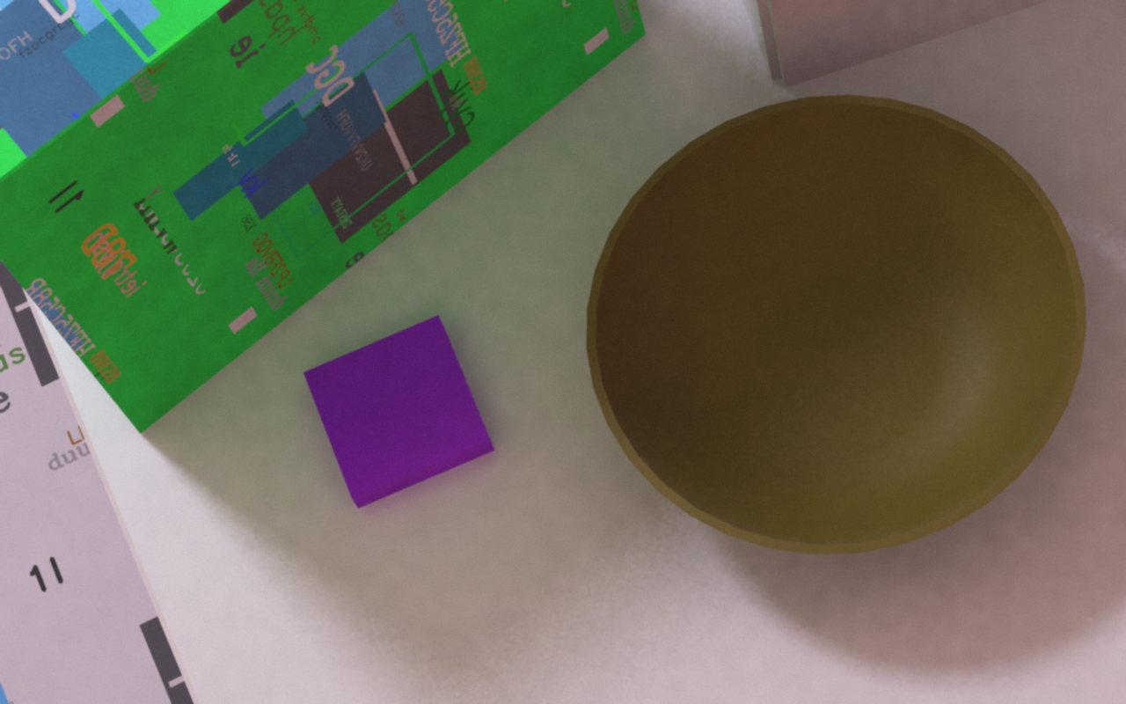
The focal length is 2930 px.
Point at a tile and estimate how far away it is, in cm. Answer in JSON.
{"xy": [398, 412], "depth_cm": 93.4}
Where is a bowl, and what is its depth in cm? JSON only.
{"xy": [836, 324], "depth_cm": 92.9}
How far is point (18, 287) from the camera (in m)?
1.910
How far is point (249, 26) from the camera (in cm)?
82.6
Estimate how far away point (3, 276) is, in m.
1.914
